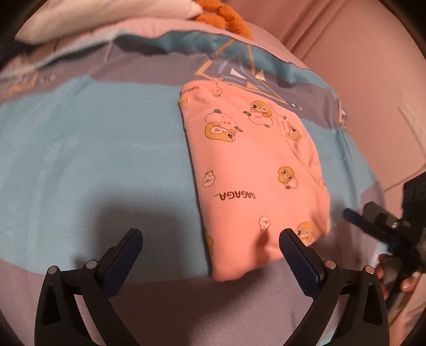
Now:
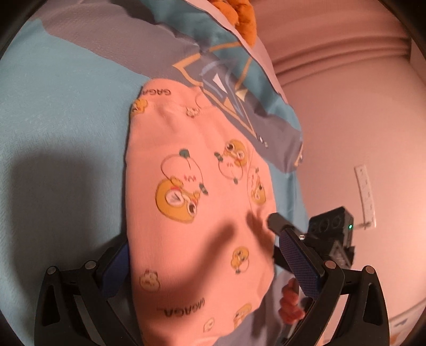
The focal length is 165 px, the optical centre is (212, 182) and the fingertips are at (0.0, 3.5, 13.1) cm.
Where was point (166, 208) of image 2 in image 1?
[212, 135]
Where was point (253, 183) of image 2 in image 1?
[285, 127]
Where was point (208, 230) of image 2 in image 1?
[248, 150]
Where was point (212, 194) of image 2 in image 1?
[247, 132]
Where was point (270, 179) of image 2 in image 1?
[301, 123]
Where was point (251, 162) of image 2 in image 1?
[276, 112]
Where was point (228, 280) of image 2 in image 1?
[278, 191]
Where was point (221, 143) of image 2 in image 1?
[246, 105]
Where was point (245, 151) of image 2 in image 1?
[267, 105]
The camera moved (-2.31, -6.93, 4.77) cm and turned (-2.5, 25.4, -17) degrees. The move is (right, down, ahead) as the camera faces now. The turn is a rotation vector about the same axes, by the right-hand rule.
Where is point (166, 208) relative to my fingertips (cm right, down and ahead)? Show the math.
In image 1: (212, 135)
Lens distortion: small
With the camera's turn undone = (212, 135) rotated by (2.5, -25.4, 17) degrees = (152, 113)
Parallax in y = 113 - 208 = -95 px
Pixels from centre = 113 - 182 = -69 px
Depth = (focal length * move down - pixels from centre * move ahead) / parallax = (165 * (-6.93) - (-69) * 4.77) / (-95) = (-1143.45 - (-329.13)) / (-95) = -814.32 / (-95) = 8.6 cm
Right of the camera = (x - centre x) * depth / focal length = (166 - 212) * 8.6 / 165 = -2.4 cm
Down from the camera = (y - centre y) * depth / focal length = (208 - 182) * 8.6 / 165 = 1.4 cm
Offset = (right, down, depth) - fingertips = (-2.4, 1.4, 8.6) - (0.0, 3.5, 13.1) = (-2.4, -2.1, -4.5) cm
Would the fingertips close on that exact spot? no
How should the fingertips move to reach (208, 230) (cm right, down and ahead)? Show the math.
In image 1: (248, 150)
Lens distortion: small
With the camera's turn undone = (248, 150) rotated by (2.5, -25.4, 17) degrees = (184, 144)
Parallax in y = 144 - 230 = -86 px
Pixels from centre = 144 - 182 = -38 px
Depth = (focal length * move down - pixels from centre * move ahead) / parallax = (165 * (-6.93) - (-38) * 4.77) / (-86) = (-1143.45 - (-181.26)) / (-86) = -962.19 / (-86) = 11.2 cm
Right of the camera = (x - centre x) * depth / focal length = (208 - 212) * 11.2 / 165 = -0.3 cm
Down from the camera = (y - centre y) * depth / focal length = (230 - 182) * 11.2 / 165 = 3.3 cm
Offset = (right, down, depth) - fingertips = (-0.3, 3.3, 11.2) - (0.0, 3.5, 13.1) = (-0.3, -0.2, -1.9) cm
Would the fingertips close on that exact spot? yes
